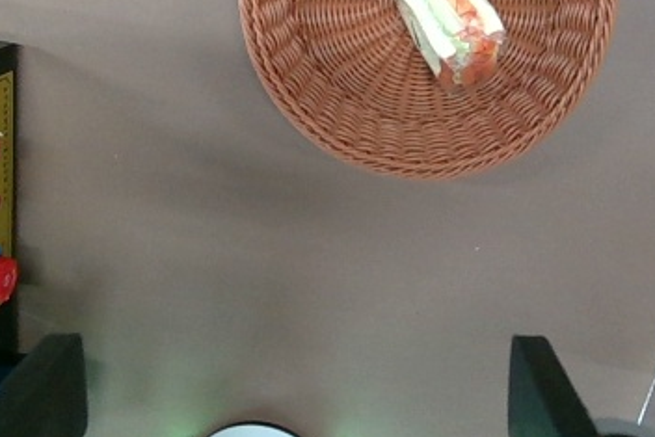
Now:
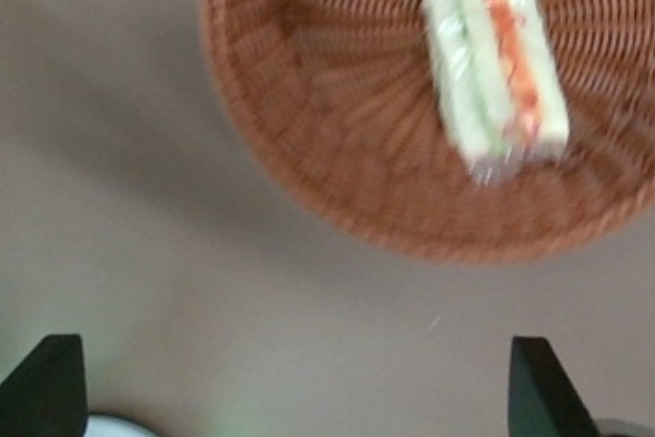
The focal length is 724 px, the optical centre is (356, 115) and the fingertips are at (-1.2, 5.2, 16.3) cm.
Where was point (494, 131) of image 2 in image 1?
[455, 37]
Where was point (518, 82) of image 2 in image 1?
[462, 7]
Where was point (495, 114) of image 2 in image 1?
[453, 28]
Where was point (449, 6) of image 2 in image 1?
out of view
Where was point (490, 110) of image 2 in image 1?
[449, 27]
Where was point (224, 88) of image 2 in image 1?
[273, 90]
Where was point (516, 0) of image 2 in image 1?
out of view
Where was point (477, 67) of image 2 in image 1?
[434, 8]
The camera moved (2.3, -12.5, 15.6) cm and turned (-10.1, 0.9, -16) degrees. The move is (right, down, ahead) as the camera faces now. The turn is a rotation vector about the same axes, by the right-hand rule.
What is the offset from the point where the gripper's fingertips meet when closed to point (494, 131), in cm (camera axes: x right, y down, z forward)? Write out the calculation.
Match in image 1: (455, 37)
Lens distortion: small
With the camera's turn undone = (455, 37) rotated by (10.1, -0.9, 16) degrees = (483, -64)
Shift in y = -64 - 131 = -195 px
Pixels from centre = -64 - 115 = -179 px
Depth = (focal length * move down - pixels from centre * move ahead) / shift = (724 * (-12.5) - (-179) * 15.6) / (-195) = (-9050 - (-2792.4)) / (-195) = -6257.6 / (-195) = 32.1 cm
Right of the camera = (x - centre x) * depth / focal length = (494 - 356) * 32.1 / 724 = 6.1 cm
Down from the camera = (y - centre y) * depth / focal length = (131 - 115) * 32.1 / 724 = 0.7 cm
From the fingertips = (right, down, depth) - fingertips = (6.1, 0.7, 32.1) - (-1.2, 5.2, 16.3) = (7.3, -4.5, 15.8) cm
Between the fingers? no
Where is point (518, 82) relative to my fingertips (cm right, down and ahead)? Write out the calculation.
Match in image 1: (462, 7)
Lens distortion: small
With the camera's turn undone = (462, 7) rotated by (10.1, -0.9, 16) degrees = (499, -92)
Shift in y = -92 - 82 = -174 px
Pixels from centre = -92 - 115 = -207 px
Depth = (focal length * move down - pixels from centre * move ahead) / shift = (724 * (-12.5) - (-207) * 15.6) / (-174) = (-9050 - (-3229.2)) / (-174) = -5820.8 / (-174) = 33.5 cm
Right of the camera = (x - centre x) * depth / focal length = (518 - 356) * 33.5 / 724 = 7.5 cm
Down from the camera = (y - centre y) * depth / focal length = (82 - 115) * 33.5 / 724 = -1.5 cm
From the fingertips = (right, down, depth) - fingertips = (7.5, -1.5, 33.5) - (-1.2, 5.2, 16.3) = (8.7, -6.7, 17.2) cm
Between the fingers? no
